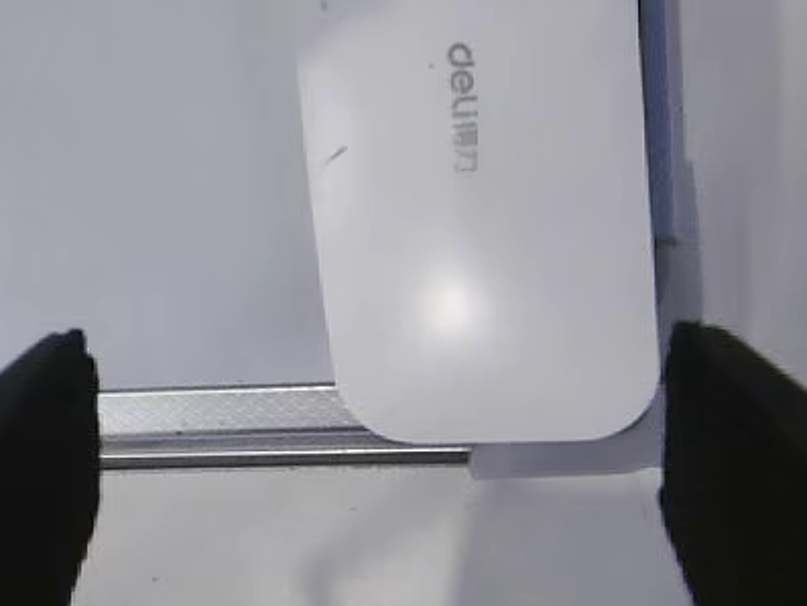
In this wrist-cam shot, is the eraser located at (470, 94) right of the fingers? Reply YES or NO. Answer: YES.
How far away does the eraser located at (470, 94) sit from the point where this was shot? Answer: 7.0 in.
